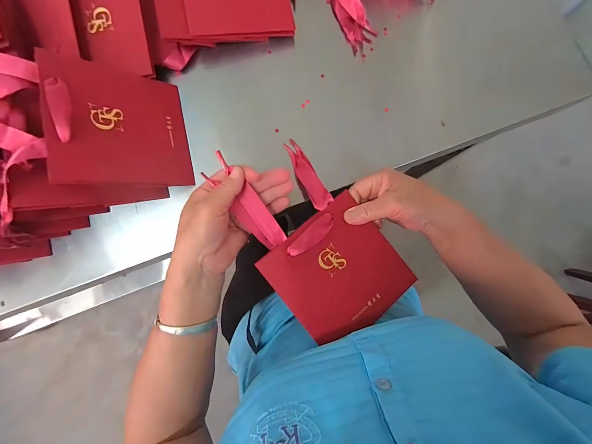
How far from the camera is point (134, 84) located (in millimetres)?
322

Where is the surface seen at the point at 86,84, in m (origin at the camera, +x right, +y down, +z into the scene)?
(-0.221, -0.146, 0.285)

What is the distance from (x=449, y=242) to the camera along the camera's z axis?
0.32 m

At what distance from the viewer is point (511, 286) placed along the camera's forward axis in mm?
309

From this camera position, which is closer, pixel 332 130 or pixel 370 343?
pixel 370 343

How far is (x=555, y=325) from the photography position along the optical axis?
294 millimetres

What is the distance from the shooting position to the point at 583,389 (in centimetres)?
20.2

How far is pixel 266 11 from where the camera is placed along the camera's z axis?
0.37 meters

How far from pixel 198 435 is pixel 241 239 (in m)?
0.23

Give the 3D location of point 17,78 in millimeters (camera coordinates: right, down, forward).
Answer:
(-266, -137, 258)

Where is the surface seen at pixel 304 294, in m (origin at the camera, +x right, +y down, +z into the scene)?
(0.009, 0.078, 0.291)

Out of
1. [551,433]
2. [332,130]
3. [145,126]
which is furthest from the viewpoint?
[332,130]

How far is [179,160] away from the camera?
0.34m

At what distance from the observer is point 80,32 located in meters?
0.32

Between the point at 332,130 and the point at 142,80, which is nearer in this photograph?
the point at 142,80

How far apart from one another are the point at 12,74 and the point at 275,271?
1.031 ft

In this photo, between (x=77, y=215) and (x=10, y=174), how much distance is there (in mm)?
78

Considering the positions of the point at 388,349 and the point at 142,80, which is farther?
the point at 142,80

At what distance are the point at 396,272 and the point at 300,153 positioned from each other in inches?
7.46

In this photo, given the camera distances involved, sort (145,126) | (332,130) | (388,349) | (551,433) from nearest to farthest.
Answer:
(551,433)
(388,349)
(145,126)
(332,130)

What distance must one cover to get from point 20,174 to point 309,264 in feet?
0.96

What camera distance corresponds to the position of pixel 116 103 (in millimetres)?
301

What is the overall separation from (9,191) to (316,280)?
0.30 m
